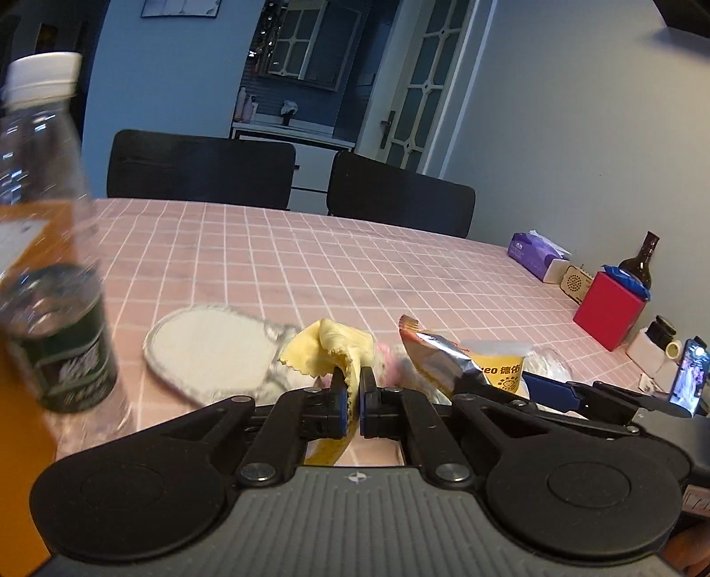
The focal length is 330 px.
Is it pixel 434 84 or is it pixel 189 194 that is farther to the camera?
pixel 434 84

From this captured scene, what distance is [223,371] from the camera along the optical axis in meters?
0.238

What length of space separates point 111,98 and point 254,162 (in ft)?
4.602

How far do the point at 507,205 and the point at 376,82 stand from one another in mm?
1238

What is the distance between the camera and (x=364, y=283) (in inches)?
17.80

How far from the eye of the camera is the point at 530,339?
1.460ft

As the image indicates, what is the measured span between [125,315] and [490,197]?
1.032 metres

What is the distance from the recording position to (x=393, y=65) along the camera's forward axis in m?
1.586

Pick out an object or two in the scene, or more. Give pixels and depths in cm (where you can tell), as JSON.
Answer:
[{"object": "yellow cloth", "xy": [328, 350]}, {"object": "dark bottle", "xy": [643, 257], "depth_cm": 49.9}, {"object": "snack bag", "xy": [430, 355], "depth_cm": 18.9}, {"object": "red box", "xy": [608, 310], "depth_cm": 49.3}]

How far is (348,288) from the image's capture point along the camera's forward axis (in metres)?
0.431

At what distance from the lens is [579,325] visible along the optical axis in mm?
548

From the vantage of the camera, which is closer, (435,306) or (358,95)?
(435,306)

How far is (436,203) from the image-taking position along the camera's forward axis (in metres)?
0.792

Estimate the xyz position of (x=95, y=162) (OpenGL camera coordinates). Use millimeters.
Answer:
(-1434, 716, -1258)

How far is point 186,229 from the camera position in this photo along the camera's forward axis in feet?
1.471

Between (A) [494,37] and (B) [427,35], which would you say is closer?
(A) [494,37]

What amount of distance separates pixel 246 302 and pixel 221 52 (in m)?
1.630

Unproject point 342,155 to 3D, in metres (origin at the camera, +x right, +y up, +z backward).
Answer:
(-0.042, 0.322, -0.723)
